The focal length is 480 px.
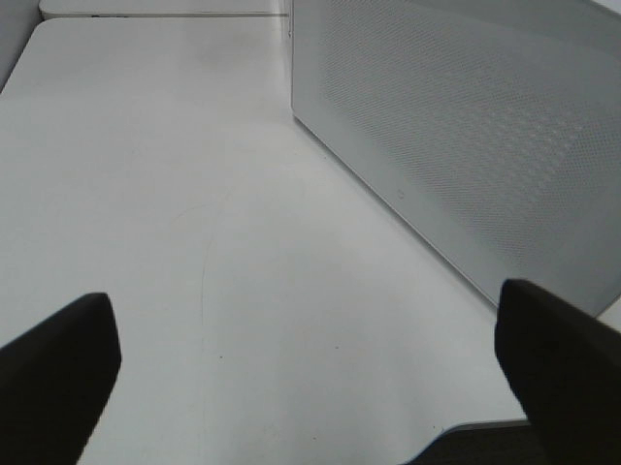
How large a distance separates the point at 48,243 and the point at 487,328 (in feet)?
1.27

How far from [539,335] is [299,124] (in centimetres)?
46.8

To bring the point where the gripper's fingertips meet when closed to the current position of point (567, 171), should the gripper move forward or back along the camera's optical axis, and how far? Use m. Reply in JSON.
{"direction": "forward", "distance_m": 0.161}

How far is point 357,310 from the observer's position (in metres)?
0.40

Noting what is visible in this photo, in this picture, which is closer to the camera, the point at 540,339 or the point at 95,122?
the point at 540,339

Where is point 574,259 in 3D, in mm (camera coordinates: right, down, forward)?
(167, 30, 304)

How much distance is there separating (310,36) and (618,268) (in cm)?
30.9

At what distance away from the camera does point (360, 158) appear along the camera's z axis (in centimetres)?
46.4

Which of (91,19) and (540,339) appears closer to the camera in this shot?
(540,339)

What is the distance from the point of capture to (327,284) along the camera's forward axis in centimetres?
41.5

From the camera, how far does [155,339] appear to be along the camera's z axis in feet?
1.24

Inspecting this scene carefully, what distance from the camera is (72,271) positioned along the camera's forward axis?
1.366 feet

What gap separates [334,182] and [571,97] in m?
0.26

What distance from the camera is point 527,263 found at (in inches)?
13.40

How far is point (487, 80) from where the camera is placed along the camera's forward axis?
11.84 inches

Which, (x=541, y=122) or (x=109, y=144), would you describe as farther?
(x=109, y=144)

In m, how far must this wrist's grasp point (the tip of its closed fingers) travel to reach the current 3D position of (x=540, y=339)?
0.05

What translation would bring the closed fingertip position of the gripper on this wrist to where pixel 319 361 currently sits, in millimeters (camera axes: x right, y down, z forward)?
(9, 85, 250)

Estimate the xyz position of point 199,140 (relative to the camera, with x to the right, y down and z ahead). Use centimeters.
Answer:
(-12.0, -7.7, 52.6)

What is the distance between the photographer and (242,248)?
0.44 meters

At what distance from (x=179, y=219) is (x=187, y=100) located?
182 millimetres

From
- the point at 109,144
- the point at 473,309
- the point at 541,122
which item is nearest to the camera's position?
the point at 541,122

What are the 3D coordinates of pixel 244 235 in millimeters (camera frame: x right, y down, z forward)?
(-60, 23, 446)

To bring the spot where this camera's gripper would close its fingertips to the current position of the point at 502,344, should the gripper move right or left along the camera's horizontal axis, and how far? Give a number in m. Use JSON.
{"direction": "right", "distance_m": 0.048}

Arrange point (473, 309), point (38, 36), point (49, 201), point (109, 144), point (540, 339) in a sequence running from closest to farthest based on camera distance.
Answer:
point (540, 339)
point (473, 309)
point (49, 201)
point (109, 144)
point (38, 36)

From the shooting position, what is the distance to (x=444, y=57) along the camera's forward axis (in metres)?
0.32

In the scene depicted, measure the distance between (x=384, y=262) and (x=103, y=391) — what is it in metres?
0.34
